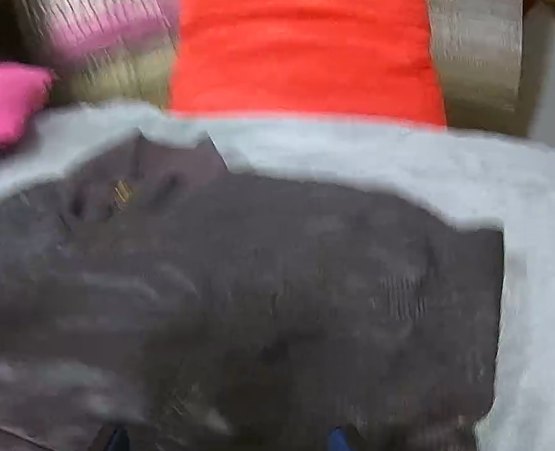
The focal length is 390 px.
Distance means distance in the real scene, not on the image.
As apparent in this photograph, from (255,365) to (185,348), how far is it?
0.039 m

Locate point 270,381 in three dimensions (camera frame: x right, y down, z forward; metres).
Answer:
(-0.002, 0.068, 0.159)

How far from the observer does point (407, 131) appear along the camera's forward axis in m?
0.390

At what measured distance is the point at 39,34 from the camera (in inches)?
26.74

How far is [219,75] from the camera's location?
51.0 cm

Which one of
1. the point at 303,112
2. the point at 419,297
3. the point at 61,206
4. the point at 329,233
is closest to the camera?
the point at 419,297

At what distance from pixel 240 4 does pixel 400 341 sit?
1.856ft

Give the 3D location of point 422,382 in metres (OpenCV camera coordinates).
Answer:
(0.061, 0.059, 0.139)

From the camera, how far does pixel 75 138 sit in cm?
38.7

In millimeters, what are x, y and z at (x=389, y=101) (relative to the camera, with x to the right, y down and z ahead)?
(146, -165, 468)

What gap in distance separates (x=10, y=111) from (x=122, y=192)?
19.0 centimetres

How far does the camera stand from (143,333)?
0.633 ft

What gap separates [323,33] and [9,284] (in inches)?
19.07

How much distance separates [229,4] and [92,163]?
0.376 meters

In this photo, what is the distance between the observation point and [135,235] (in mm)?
264

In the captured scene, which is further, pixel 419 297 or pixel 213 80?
pixel 213 80

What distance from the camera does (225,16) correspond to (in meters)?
0.542

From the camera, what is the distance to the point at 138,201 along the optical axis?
0.966 ft

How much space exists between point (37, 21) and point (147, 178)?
69.4 cm

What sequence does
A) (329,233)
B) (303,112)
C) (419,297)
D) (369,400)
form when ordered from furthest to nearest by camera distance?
(303,112), (329,233), (419,297), (369,400)

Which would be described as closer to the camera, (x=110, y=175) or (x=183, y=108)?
(x=110, y=175)

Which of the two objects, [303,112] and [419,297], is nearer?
[419,297]

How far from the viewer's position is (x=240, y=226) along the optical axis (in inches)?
10.01
